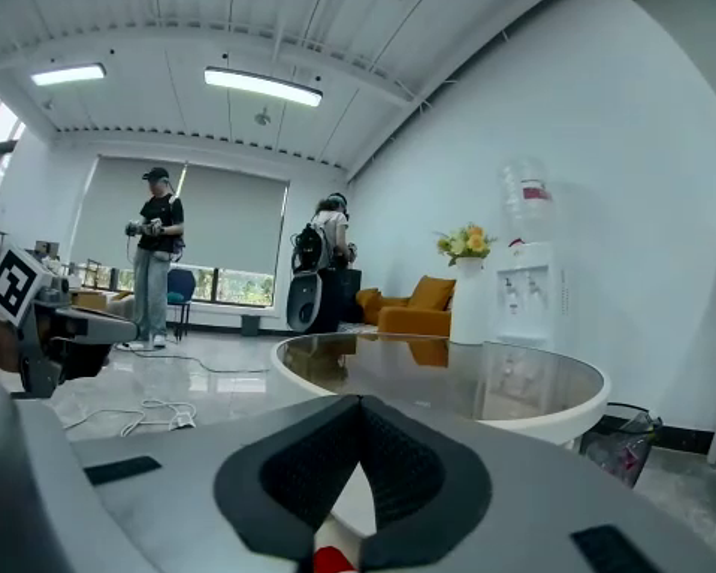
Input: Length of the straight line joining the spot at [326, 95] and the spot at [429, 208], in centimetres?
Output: 183.2
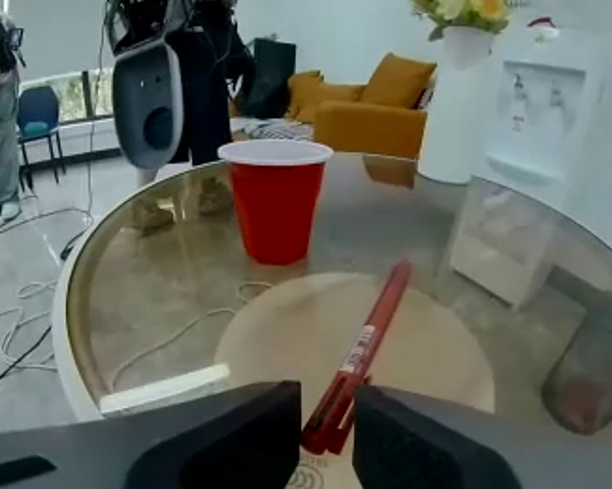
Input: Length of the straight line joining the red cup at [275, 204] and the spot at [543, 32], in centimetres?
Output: 91.3
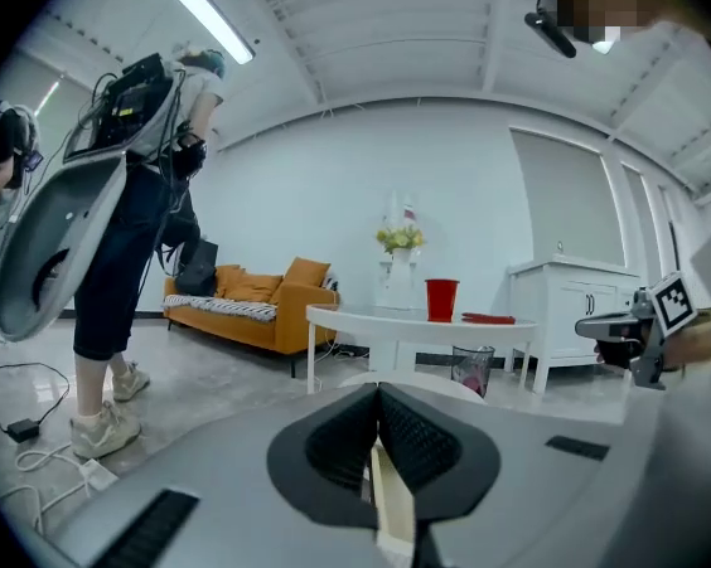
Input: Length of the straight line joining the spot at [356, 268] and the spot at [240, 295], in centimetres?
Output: 106.8
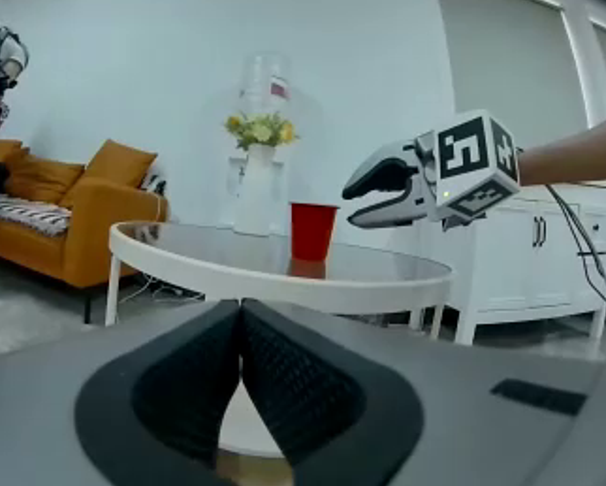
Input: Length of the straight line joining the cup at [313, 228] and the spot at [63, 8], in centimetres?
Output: 275.5
